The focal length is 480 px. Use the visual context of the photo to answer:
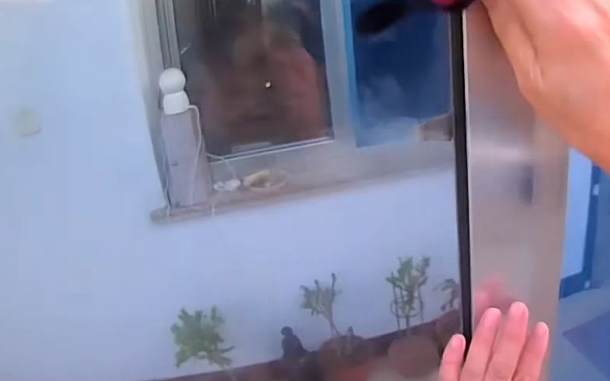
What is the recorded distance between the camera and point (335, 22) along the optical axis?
1466 mm

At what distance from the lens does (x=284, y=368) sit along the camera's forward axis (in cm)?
164.7

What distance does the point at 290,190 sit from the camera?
1.52 meters

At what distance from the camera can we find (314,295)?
1.67 meters

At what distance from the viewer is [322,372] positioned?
169.0 cm

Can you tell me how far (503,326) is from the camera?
29.6 cm

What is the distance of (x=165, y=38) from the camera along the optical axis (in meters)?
1.45

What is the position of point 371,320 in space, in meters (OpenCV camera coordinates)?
(0.226, 0.476, 1.715)

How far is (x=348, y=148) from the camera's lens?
1564 mm

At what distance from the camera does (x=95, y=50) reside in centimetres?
232.1

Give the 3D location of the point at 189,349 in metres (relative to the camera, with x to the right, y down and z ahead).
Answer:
(-0.415, 0.527, 1.537)
